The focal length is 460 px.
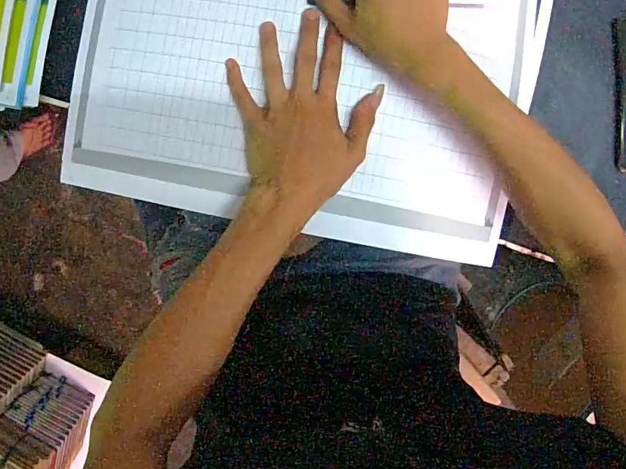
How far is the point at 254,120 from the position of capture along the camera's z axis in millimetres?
400

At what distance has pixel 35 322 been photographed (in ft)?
4.244

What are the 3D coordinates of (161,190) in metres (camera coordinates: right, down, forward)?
(-0.143, -0.041, 0.421)

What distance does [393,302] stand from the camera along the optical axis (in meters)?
0.514

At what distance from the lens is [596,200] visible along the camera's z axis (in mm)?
345

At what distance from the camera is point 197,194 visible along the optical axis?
426 mm

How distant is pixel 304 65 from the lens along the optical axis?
0.390m

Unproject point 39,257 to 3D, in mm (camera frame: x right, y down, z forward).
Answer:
(-857, 93, 1281)

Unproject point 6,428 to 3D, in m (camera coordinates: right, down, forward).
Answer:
(-0.745, 0.522, 0.908)

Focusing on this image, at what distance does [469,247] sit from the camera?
1.463 ft

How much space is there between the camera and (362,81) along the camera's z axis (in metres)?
0.405

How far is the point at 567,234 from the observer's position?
1.168ft
